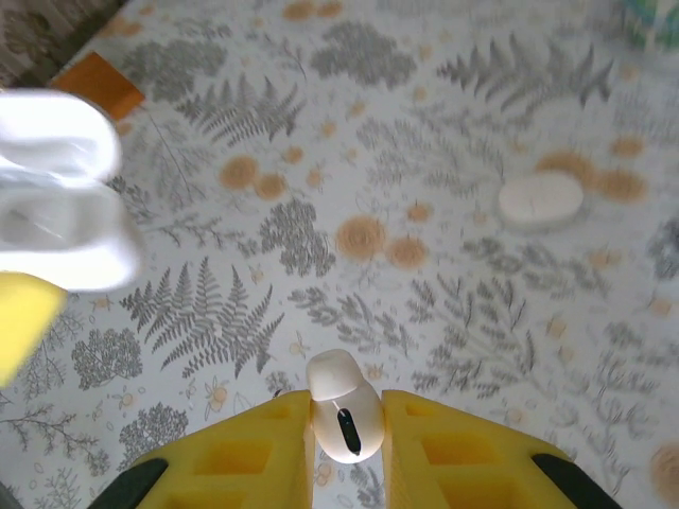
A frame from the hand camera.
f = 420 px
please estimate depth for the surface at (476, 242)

326 millimetres.

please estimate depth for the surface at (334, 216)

364 millimetres.

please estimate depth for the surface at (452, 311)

307 millimetres.

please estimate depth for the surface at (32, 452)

330 millimetres.

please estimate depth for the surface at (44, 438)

333 millimetres.

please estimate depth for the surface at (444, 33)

431 millimetres.

